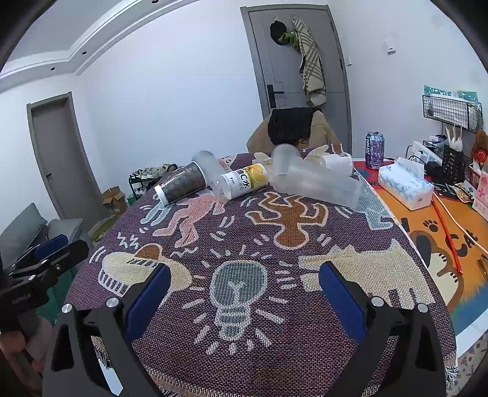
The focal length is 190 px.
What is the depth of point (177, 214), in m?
0.444
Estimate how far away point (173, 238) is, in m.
0.354
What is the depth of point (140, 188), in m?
2.064
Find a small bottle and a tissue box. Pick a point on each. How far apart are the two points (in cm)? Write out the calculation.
Small bottle: pixel (231, 185), depth ≈ 42.3 cm
Tissue box: pixel (400, 183), depth ≈ 30.8 cm
Gap in the image plane ≈ 38.0 cm
Depth gap = 42.3 − 30.8 = 11.5 cm
Straight-line distance = √(gap in the image plane² + depth gap²) = √(38.0² + 11.5²) = 39.7 cm
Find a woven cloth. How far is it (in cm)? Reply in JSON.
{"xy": [244, 320], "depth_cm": 19.5}
